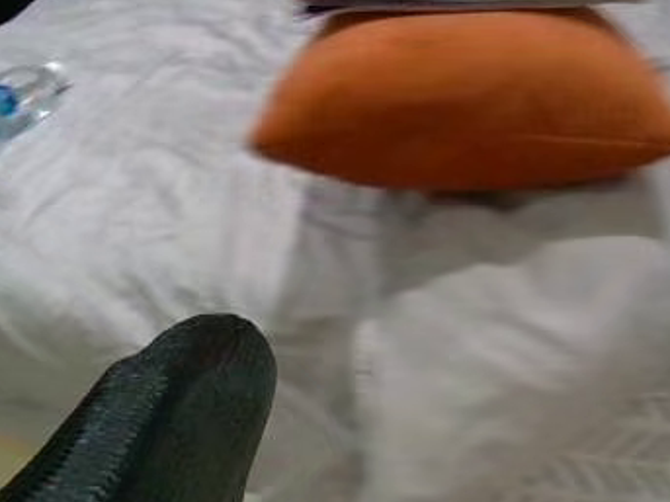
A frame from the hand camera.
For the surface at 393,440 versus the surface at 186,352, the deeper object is the surface at 393,440.
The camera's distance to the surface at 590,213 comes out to 0.436 m.
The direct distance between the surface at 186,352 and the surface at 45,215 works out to 0.649 m.
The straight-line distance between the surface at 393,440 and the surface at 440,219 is 0.133 m.
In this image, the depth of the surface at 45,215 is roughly 0.696 m.
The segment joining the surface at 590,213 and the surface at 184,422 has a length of 0.396 m.
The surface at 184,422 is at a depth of 0.075 m.
